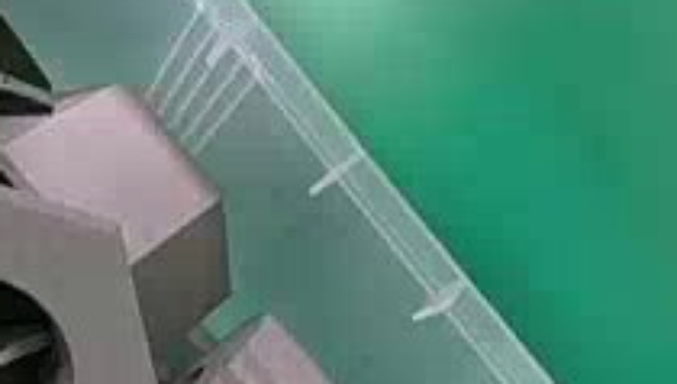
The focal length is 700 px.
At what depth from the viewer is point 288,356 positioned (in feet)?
0.693

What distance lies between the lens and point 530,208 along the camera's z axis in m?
0.436

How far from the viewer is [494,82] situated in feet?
1.533

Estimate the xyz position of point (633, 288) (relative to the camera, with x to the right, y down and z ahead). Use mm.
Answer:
(192, 63, 451)

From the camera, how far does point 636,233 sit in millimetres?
474

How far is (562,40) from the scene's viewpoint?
1.704 ft

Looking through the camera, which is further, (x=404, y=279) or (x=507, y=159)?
(x=507, y=159)

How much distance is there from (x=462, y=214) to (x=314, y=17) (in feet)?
0.477

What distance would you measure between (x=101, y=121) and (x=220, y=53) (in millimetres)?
45

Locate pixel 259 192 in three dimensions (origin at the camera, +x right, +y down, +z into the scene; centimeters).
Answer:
(-2.5, 0.0, 22.5)

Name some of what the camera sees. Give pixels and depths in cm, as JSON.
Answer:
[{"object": "smaller block", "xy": [120, 172], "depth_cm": 20.9}]

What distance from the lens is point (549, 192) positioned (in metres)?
0.450

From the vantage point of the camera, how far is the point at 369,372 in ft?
0.788

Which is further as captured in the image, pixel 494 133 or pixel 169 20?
pixel 494 133

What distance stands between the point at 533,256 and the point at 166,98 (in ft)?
0.880

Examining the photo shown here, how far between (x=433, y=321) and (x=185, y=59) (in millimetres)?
109

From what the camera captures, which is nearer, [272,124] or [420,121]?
[272,124]

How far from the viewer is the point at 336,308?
23.2 cm
